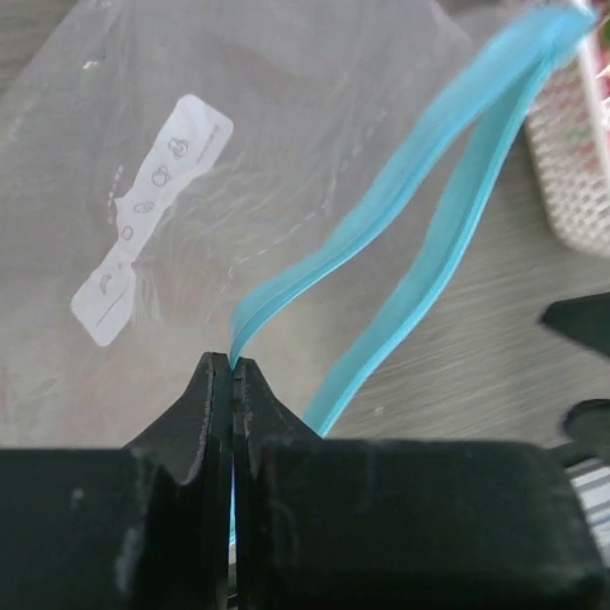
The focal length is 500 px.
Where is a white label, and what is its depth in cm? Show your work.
Pixel: (151, 216)
Endpoints: (84, 327), (207, 106)
Size in the image = √((207 - 84)² + (327 - 106)²) = 253 px
True size ≈ 17.9 cm
Depth = focal length × true size / size in the image = 500 × 17.9 / 253 = 35.4 cm
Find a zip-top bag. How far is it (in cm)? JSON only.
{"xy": [151, 191], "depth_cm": 35.0}
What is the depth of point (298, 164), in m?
0.372
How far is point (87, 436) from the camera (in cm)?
36.6
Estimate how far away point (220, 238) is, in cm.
36.7
